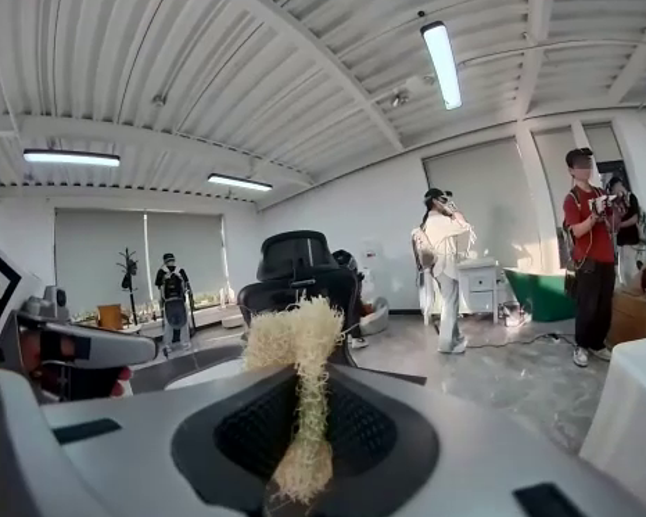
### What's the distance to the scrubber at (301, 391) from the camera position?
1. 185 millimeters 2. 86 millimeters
2

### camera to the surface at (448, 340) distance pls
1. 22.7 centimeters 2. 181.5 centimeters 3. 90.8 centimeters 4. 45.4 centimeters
2

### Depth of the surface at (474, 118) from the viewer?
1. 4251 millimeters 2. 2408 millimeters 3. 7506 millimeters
2

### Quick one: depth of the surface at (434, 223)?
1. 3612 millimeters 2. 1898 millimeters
2

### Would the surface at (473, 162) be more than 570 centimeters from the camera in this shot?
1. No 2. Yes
1

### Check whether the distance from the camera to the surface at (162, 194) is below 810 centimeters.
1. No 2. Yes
2

